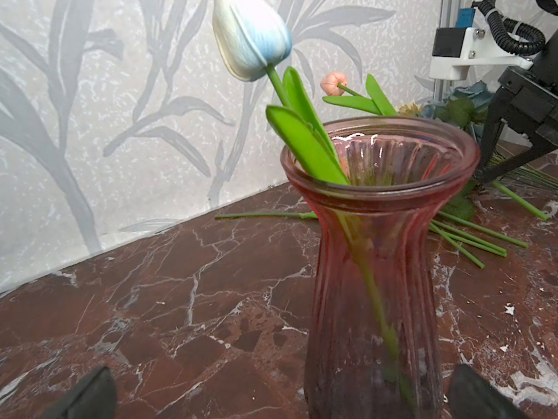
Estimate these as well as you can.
Should someone who says the vase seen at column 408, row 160 appears left of the gripper in the wrist camera view be corrected? Yes.
If only the right half of the picture were kept, would the vase be cropped out? No.
